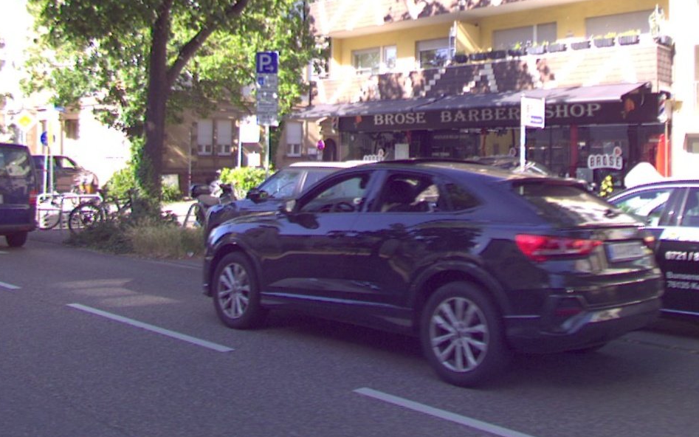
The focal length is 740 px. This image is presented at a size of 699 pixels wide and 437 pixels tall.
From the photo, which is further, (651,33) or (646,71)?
(651,33)

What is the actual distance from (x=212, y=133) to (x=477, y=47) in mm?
18919

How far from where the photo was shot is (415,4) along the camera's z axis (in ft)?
74.6

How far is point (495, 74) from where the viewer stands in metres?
20.6

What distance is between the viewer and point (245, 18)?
16378 millimetres

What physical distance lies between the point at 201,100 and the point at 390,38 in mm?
11463

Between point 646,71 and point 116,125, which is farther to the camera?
point 116,125

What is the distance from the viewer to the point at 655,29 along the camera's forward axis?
732 inches

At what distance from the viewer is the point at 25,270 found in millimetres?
11097

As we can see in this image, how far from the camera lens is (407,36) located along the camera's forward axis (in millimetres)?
24944

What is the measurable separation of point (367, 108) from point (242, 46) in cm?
555

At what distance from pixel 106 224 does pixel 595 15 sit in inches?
542

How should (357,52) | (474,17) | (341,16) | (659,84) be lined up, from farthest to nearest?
1. (357,52)
2. (341,16)
3. (474,17)
4. (659,84)

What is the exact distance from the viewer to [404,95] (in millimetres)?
23238

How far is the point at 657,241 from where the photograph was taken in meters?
4.49

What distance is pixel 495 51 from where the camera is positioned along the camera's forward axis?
2042 centimetres

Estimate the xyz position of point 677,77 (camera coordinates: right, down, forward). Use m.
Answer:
(8.31, -3.44, 17.64)

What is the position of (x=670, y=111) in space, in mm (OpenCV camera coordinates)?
(8342, -2677, 18213)

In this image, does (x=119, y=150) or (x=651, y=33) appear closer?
(x=651, y=33)

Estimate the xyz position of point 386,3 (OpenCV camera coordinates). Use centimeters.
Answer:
(123, -687, 2366)

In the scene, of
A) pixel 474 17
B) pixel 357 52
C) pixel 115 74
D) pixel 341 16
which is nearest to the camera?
pixel 474 17

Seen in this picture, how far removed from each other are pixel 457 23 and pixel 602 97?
811cm

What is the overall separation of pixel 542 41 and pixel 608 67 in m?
3.51
